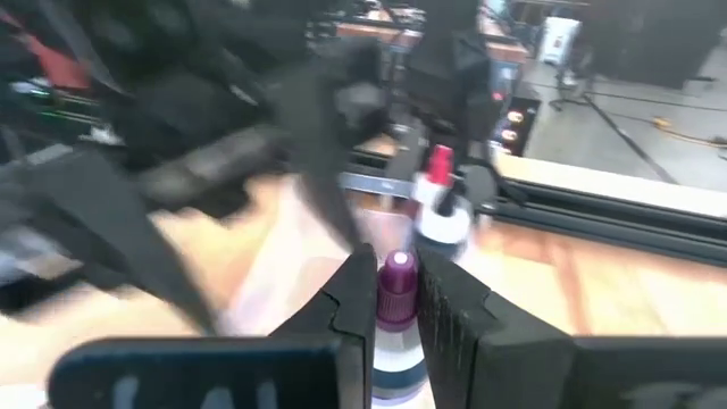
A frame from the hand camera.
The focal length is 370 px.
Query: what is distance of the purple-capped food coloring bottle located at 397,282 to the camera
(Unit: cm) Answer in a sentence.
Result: The purple-capped food coloring bottle located at 397,282 sits 9.4 cm from the camera.
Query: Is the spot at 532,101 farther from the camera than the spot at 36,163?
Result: Yes
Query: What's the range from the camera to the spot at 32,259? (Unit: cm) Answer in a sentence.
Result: The camera depth at the spot at 32,259 is 13.8 cm.
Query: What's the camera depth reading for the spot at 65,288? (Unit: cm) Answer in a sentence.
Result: The z-distance from the camera to the spot at 65,288 is 14.4 cm.
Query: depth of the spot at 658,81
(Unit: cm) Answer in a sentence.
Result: The spot at 658,81 lies at roughly 384.4 cm from the camera.
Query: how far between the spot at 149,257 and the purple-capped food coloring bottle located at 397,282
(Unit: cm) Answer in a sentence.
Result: Measured in 3D, the distance from the spot at 149,257 to the purple-capped food coloring bottle located at 397,282 is 7.0 cm.
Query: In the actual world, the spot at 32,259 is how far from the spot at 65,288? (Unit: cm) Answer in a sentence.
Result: As the crow flies, the spot at 32,259 to the spot at 65,288 is 1.6 cm.
